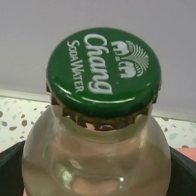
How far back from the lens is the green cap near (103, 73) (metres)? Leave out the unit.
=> 0.064
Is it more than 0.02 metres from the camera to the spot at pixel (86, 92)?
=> Yep.
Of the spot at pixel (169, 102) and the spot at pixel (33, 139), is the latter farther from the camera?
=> Nope.
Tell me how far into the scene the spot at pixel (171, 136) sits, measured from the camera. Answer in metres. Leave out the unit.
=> 0.644
